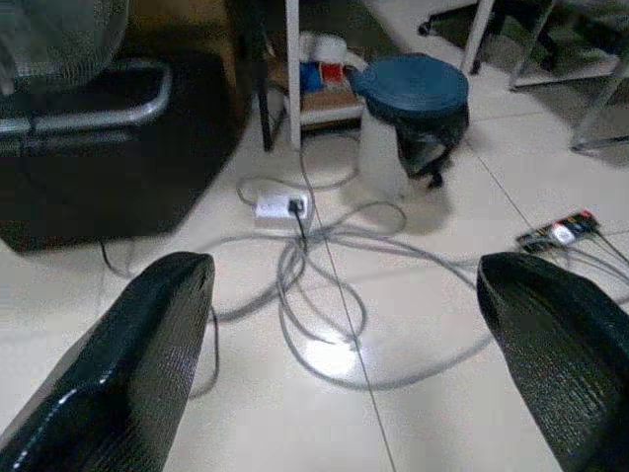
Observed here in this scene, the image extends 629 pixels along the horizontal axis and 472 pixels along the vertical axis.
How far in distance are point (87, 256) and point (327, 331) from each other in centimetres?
59.4

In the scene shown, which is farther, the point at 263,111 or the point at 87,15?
the point at 263,111

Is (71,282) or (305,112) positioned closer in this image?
(71,282)

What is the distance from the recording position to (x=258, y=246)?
97.1 centimetres

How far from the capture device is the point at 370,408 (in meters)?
0.743

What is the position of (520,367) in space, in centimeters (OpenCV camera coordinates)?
(4.5, 2.9, 8.8)

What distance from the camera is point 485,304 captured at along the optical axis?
0.339ft

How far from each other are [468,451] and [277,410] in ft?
1.115

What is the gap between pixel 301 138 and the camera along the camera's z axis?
4.022 feet

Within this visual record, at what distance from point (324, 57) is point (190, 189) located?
0.545 meters

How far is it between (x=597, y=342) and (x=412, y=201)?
1.028 meters

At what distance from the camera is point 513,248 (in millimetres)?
963

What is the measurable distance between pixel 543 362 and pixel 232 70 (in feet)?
3.796

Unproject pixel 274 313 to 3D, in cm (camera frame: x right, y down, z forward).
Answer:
(-8.7, 16.6, 86.1)

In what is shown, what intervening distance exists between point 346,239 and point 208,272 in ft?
2.924

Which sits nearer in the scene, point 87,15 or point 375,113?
point 87,15

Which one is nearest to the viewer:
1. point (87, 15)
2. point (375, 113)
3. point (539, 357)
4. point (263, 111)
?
point (539, 357)

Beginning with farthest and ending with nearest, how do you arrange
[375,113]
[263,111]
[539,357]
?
[263,111], [375,113], [539,357]

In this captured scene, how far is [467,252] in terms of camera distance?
960mm

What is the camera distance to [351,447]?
0.702m

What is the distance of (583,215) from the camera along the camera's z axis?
99.7 cm

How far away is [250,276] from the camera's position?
0.917m

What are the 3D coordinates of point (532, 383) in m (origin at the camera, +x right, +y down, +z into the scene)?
(0.045, 0.031, 0.083)
